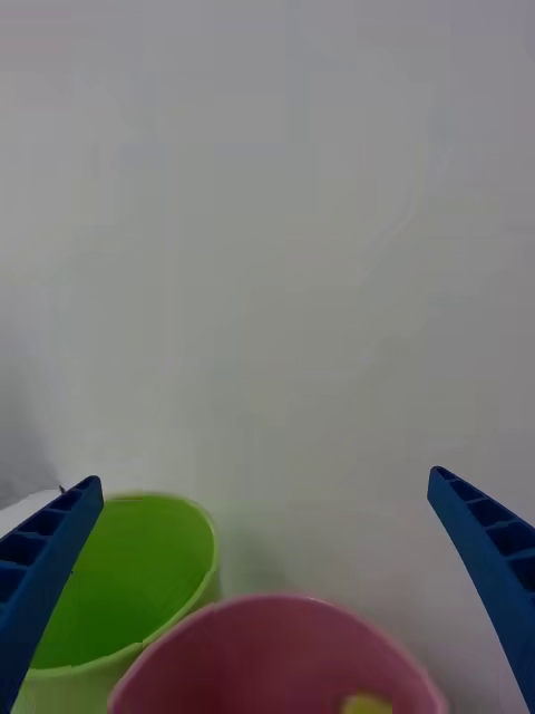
Find how much deeper pixel (128, 546) is than pixel (359, 326) in this image. I need it in centimeters. Answer: 9.2
What is the distance between the camera and pixel (70, 385)? I need it in centimeters. Answer: 63.3
How far does the camera sit from pixel (424, 384)? I need it in centimeters. Answer: 28.9
